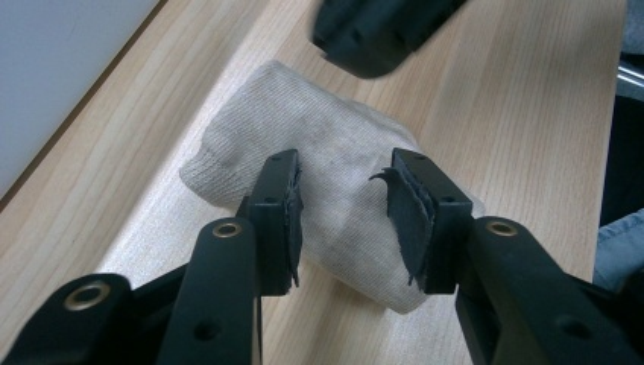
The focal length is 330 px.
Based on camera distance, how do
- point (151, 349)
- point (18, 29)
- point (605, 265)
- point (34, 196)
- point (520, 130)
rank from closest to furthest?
1. point (151, 349)
2. point (18, 29)
3. point (34, 196)
4. point (520, 130)
5. point (605, 265)

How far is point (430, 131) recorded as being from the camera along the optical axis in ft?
0.482

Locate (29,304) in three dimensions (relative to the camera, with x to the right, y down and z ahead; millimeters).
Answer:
(-102, 43, 115)

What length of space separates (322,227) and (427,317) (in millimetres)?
57

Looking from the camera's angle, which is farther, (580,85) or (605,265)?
(605,265)

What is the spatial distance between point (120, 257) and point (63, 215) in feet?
0.096

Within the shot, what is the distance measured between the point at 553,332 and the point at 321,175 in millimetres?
65

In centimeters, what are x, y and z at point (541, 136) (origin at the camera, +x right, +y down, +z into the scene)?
(10.0, -2.1, 14.9)

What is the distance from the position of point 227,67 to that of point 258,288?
0.115 meters

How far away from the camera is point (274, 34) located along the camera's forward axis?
0.160 metres

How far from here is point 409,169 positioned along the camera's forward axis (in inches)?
3.51

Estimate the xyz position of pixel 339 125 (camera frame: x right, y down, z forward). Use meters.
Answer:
(0.006, -0.019, 0.107)

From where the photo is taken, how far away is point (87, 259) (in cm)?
12.1

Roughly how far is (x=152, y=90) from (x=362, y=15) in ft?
0.343

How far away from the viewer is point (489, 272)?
0.206ft

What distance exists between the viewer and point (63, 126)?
0.440 feet

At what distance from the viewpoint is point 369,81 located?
154mm

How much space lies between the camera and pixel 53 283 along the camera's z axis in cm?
11.7

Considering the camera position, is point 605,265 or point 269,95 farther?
point 605,265

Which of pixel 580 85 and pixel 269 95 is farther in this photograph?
pixel 580 85

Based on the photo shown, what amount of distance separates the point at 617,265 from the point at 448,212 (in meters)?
0.217

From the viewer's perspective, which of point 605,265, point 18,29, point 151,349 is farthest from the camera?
point 605,265

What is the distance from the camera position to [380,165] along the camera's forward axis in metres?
0.098
